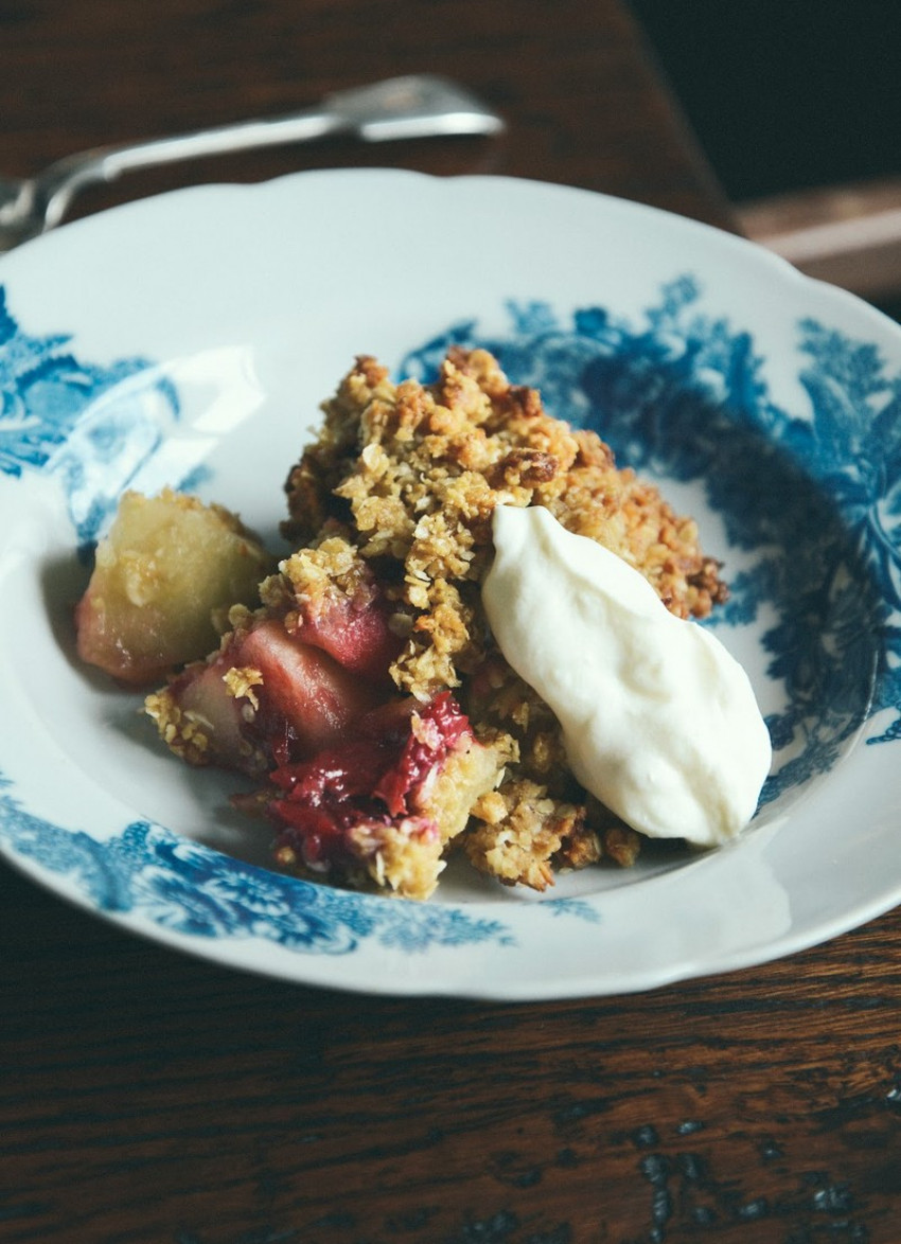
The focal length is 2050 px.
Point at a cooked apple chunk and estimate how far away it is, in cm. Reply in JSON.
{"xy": [164, 584], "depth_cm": 42.0}
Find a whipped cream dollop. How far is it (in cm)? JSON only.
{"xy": [628, 683], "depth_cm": 38.7}
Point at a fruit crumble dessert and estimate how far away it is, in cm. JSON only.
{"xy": [419, 643], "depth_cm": 39.5}
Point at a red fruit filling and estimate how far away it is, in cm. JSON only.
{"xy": [366, 779], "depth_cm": 38.3}
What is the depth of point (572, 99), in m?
0.601
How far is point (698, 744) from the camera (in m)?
0.384
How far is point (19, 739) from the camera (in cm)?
38.6
